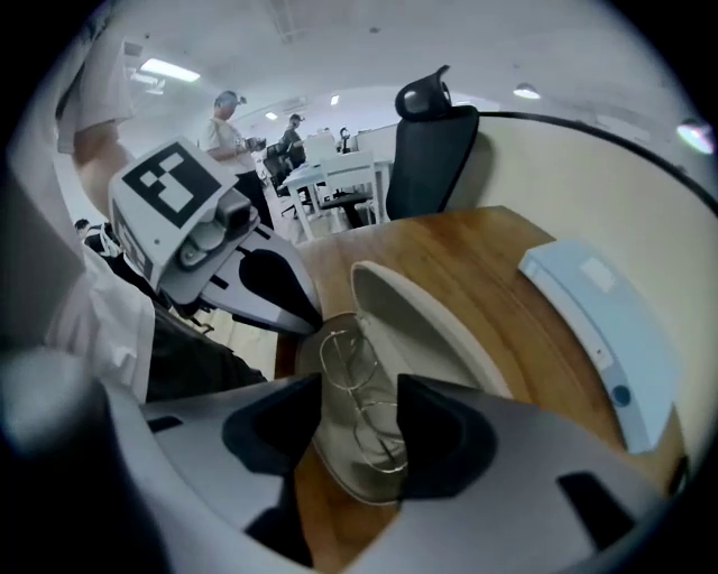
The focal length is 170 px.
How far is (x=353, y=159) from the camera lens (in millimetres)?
1001

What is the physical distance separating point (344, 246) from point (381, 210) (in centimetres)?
131.4

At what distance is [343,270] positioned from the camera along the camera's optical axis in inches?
10.77

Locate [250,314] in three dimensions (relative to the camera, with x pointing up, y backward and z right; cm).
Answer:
(-2.0, -11.8, -8.6)

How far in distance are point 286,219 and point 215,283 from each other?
2.715 m

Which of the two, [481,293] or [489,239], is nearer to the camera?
[481,293]

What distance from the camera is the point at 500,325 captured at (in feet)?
0.546

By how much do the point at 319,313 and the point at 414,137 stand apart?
0.780 metres

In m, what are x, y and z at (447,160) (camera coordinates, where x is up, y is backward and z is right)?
(0.389, -0.407, 0.260)

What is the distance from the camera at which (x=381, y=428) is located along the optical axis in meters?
0.121

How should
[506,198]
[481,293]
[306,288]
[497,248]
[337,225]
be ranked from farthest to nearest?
[337,225] → [506,198] → [497,248] → [481,293] → [306,288]

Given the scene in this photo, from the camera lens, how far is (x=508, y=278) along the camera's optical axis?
0.210 meters

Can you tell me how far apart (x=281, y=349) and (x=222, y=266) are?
125 mm

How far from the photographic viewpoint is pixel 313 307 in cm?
15.8

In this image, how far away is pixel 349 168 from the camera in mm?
1036

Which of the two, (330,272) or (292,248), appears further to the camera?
(330,272)

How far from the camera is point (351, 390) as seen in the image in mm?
149
